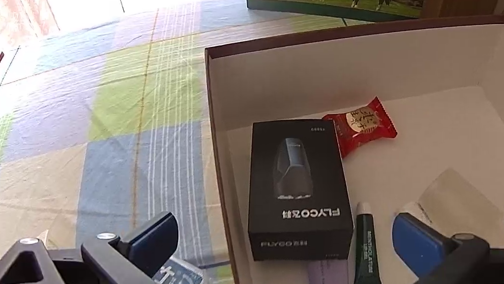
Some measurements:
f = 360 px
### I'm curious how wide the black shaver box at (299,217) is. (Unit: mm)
~78mm

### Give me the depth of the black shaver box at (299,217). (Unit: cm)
~26.5cm

